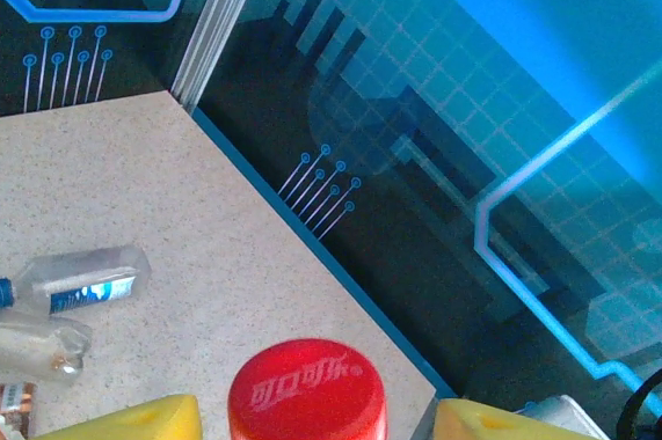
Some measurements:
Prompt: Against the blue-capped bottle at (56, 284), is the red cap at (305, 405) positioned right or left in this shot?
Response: right

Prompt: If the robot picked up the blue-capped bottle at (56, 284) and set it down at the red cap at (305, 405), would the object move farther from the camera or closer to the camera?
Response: closer

